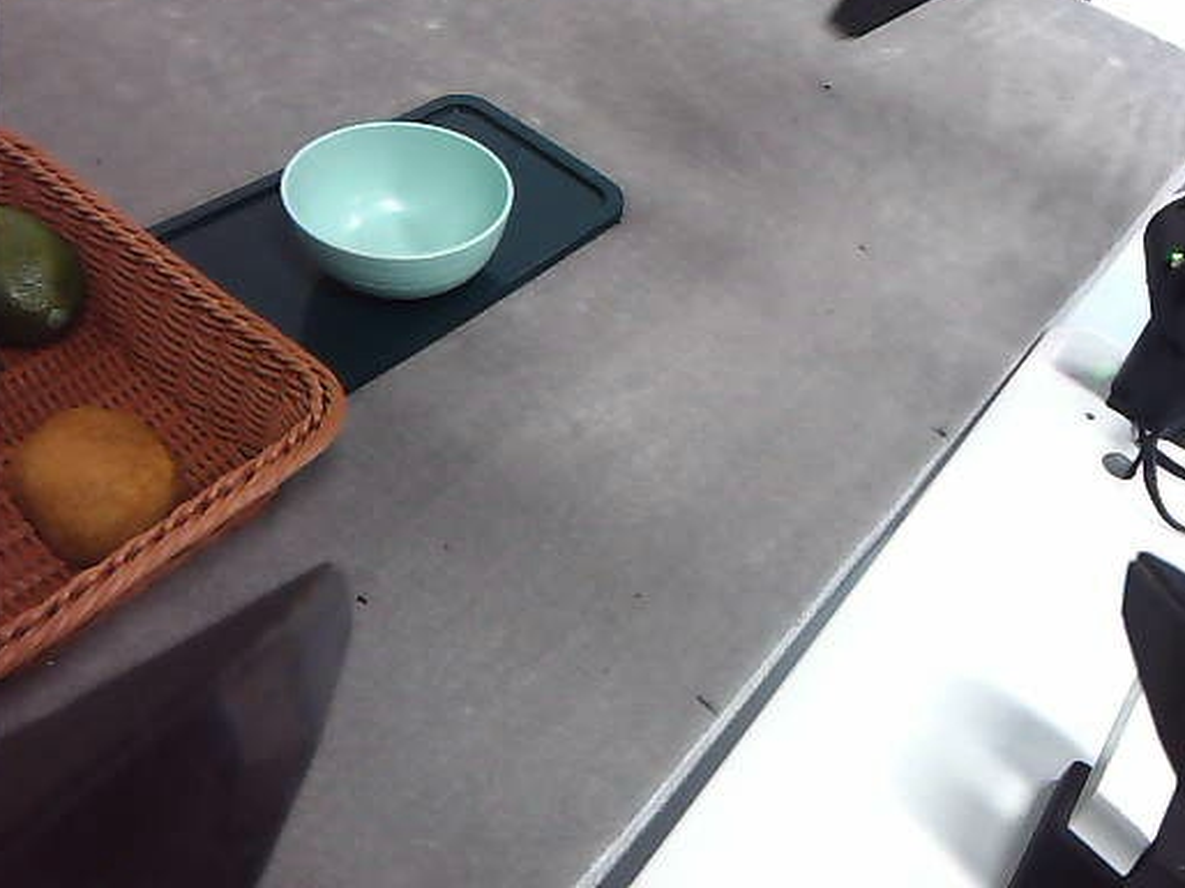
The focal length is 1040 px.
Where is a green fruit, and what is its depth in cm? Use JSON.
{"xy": [26, 273], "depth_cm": 48.5}
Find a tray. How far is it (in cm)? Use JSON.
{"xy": [552, 197], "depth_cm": 68.6}
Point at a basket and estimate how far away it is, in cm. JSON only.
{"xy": [229, 390], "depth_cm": 49.0}
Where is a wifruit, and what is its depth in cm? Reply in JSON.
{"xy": [95, 483], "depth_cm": 42.0}
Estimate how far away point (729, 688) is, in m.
0.470
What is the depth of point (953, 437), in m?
0.608
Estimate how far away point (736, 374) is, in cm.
60.8
